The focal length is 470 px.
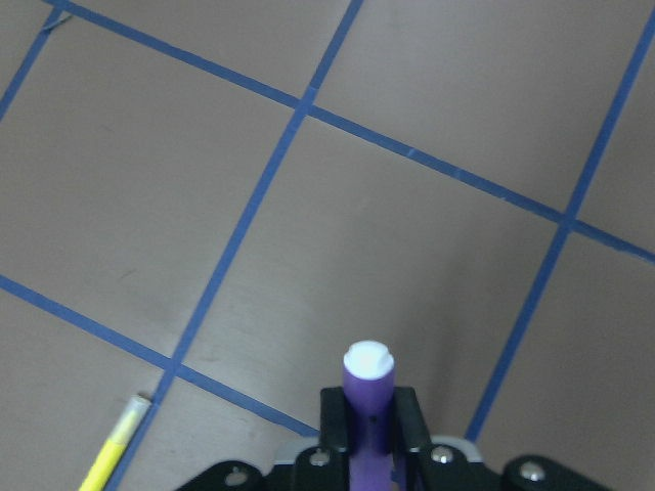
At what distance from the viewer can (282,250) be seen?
39.4 cm

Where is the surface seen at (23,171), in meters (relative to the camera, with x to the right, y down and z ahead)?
(-0.264, -0.065, 0.407)

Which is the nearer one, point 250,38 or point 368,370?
point 368,370

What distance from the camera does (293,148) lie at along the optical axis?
0.404 meters

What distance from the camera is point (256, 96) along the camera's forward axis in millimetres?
410

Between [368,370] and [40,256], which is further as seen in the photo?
[40,256]

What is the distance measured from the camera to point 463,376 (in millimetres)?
379

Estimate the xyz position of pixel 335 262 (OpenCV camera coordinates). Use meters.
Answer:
(0.004, 0.012, 0.392)

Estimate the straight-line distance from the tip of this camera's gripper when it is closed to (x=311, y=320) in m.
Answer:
0.228

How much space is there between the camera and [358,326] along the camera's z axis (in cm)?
38.6

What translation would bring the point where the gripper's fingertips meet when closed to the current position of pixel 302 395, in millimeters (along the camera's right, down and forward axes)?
(-35, 61, 220)

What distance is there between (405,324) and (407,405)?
249 millimetres

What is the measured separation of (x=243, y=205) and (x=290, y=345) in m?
0.123

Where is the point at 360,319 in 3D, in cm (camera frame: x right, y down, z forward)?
(2.5, 5.9, 38.6)

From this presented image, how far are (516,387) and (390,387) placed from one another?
0.275 m

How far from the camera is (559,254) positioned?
1.276 ft

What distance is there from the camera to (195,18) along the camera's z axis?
0.420m

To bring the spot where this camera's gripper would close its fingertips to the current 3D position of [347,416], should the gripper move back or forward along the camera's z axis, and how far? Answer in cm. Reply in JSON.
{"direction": "back", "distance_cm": 2.0}

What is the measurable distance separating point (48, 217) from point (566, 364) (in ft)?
1.457

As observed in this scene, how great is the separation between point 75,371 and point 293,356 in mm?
178

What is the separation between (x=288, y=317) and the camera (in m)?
0.388

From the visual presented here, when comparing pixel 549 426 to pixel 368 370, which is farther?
pixel 549 426

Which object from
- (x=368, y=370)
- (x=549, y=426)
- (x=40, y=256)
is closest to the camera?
(x=368, y=370)

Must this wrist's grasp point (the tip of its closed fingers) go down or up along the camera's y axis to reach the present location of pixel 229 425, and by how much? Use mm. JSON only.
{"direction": "down", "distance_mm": 84}

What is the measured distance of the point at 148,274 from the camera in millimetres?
394

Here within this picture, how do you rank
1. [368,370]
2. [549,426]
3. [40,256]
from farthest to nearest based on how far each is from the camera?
[40,256], [549,426], [368,370]

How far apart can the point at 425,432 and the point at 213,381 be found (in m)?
0.289
